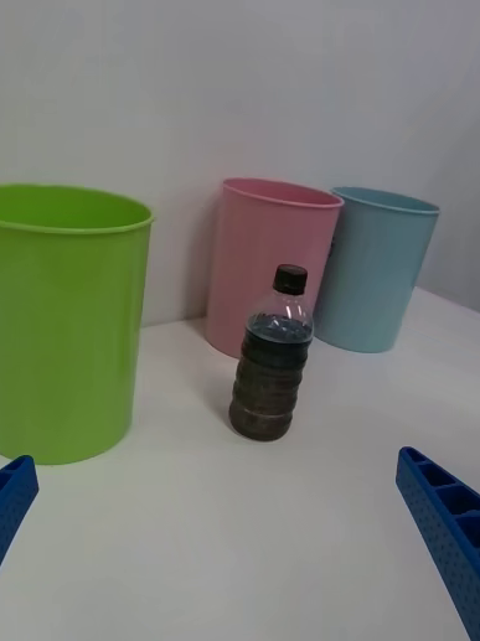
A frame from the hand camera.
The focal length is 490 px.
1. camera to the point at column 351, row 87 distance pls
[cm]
72.3 centimetres
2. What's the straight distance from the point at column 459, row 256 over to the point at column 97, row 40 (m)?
0.937 metres
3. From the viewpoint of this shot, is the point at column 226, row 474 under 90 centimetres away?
yes
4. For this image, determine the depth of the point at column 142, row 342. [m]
0.628 metres
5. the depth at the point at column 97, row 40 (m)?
0.481 metres
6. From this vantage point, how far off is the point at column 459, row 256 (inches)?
45.1 inches
